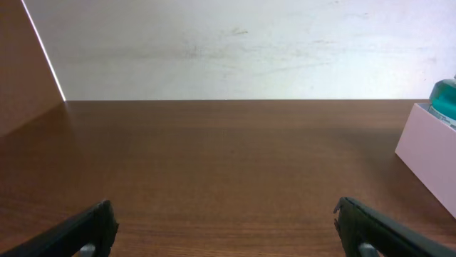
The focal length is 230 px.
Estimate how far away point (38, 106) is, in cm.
60.4
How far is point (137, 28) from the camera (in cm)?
57.2
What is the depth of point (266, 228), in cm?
27.9
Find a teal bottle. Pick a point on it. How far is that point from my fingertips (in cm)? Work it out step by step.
Where the fingertips would meet: pixel (226, 211), depth: about 9.5 cm
Teal bottle: pixel (442, 109), depth: about 30.8 cm
Ahead = object depth - fingertip depth = 30.8 - 9.5 = 21.3 cm
Right of the fingertips: about 28.8 cm
Down from the fingertips: about -6.0 cm
Total distance = sqrt(ahead^2 + right^2 + down^2) = sqrt(21.3^2 + 28.8^2 + (-6.0)^2) = 36.3 cm
